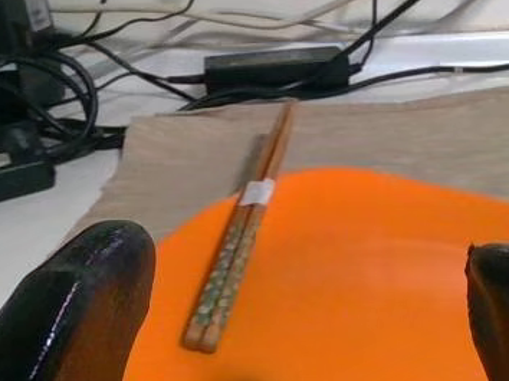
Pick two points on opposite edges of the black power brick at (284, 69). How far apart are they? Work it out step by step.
Actual span ~ 13.5 cm
Edge pixels: (204, 72), (349, 67)
Apparent span = sqrt((349 - 204)**2 + (72 - 67)**2) = 145 px
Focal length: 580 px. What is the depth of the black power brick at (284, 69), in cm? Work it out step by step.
Distance = focal length * actual span / apparent span = 580 * 13.5 / 145 = 54.0 cm
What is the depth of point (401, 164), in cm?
38.2
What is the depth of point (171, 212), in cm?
33.5
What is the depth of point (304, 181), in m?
0.329
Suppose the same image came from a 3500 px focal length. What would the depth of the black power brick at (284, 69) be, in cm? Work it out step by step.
Distance = focal length * actual span / apparent span = 3500 * 13.5 / 145 = 325.9 cm
